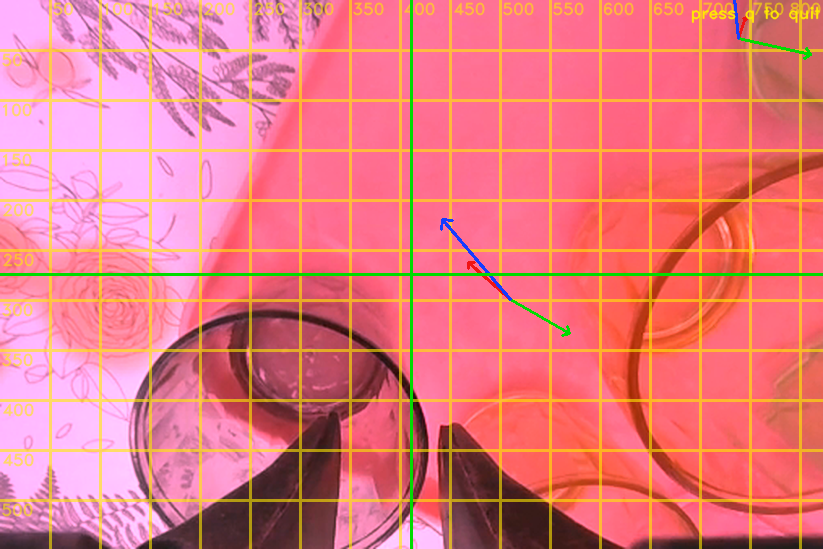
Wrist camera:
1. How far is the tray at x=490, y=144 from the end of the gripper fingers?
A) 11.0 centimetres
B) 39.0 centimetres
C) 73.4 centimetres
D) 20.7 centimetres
A
